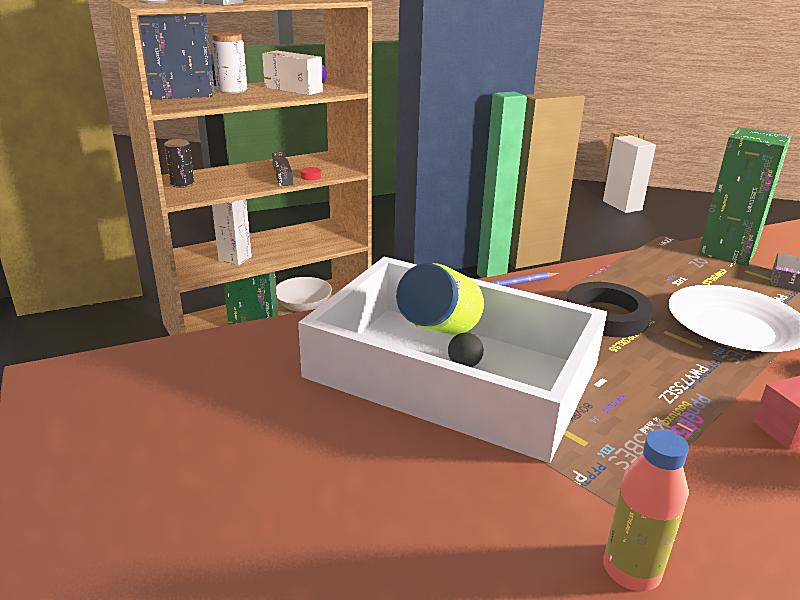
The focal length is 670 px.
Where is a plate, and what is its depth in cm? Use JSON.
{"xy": [737, 318], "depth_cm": 92.3}
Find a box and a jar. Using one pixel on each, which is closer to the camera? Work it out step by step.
Box: at (743, 194), depth ≈ 104.3 cm
Jar: at (439, 299), depth ≈ 71.6 cm
Compare the depths: 71.6 < 104.3
Closer: jar
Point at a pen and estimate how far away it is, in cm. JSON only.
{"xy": [524, 279], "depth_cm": 100.5}
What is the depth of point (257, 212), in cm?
302.8
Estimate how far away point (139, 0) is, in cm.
162.1
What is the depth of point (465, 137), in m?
2.309
